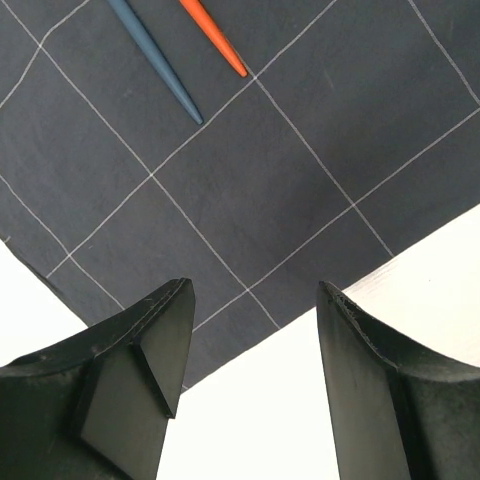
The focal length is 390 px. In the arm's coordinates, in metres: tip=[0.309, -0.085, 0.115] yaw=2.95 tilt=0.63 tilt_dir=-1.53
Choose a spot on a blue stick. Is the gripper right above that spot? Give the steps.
Blue stick: at (124, 17)
Spot straight below the gripper: (286, 226)
Gap right in the image ≈ -0.096 m
Gap up in the image ≈ 0.120 m
Image right, in the arm's axes = (cos(yaw), sin(yaw)) = (cos(2.95), sin(2.95)) = (-0.982, 0.190)
Image up, in the arm's axes = (-sin(yaw), cos(yaw)) = (-0.190, -0.982)
Move = gap right × image right + gap up × image up = -0.096 × (-0.982, 0.190) + 0.120 × (-0.190, -0.982) = (0.071, -0.136) m
New position = tip + move = (0.309, -0.085) + (0.071, -0.136) = (0.380, -0.221) m
Distance to move = √(0.071² + (-0.136)²) = 0.153 m
Lined up (within 0.02 m)? 0.153 ≥ 0.02, so no
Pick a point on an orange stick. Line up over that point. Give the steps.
Orange stick: at (211, 30)
Spot straight below the gripper: (286, 226)
Gap right in the image ≈ -0.044 m
Gap up in the image ≈ 0.113 m
Image right, in the arm's axes = (cos(yaw), sin(yaw)) = (cos(2.95), sin(2.95)) = (-0.982, 0.190)
Image up, in the arm's axes = (-sin(yaw), cos(yaw)) = (-0.190, -0.982)
Move = gap right × image right + gap up × image up = -0.044 × (-0.982, 0.190) + 0.113 × (-0.190, -0.982) = (0.022, -0.119) m
New position = tip + move = (0.309, -0.085) + (0.022, -0.119) = (0.331, -0.204) m
Distance to move = √(0.022² + (-0.119)²) = 0.121 m
Lined up before moving (within 0.02 m)? 0.121 ≥ 0.02, so no
